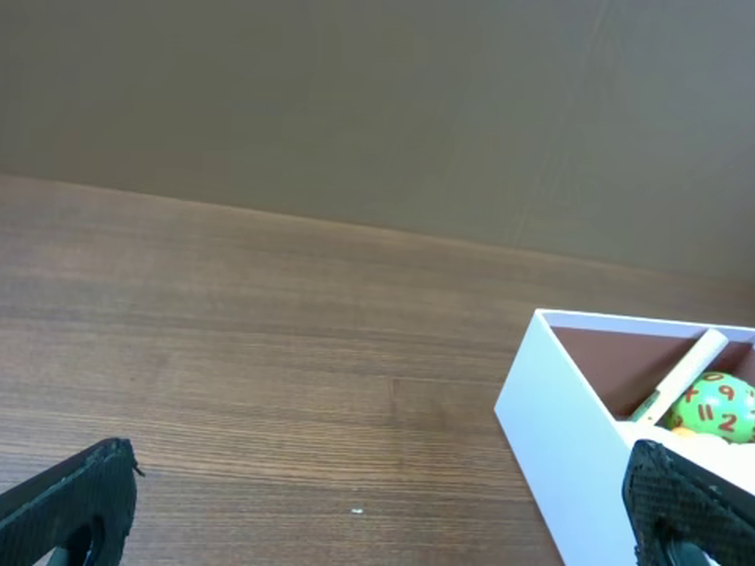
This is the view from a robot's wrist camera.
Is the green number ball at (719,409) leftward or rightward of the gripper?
right
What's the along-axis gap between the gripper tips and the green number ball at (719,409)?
7.9 inches
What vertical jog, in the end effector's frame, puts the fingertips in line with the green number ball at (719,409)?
6.1 inches down
